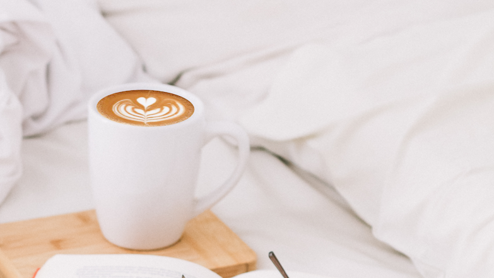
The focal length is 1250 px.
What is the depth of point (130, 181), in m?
0.931
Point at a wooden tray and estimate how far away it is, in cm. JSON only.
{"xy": [86, 237], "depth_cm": 98.4}
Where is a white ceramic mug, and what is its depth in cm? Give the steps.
Position in the image: (152, 170)
Edges: (110, 241), (198, 98)
Size in the image = √((198 - 110)² + (241 - 98)²) = 168 px
Real size ≈ 12.6 cm
Depth = focal length × real size / size in the image = 1250 × 12.6 / 168 = 93.8 cm
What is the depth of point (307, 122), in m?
1.031
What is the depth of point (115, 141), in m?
0.920
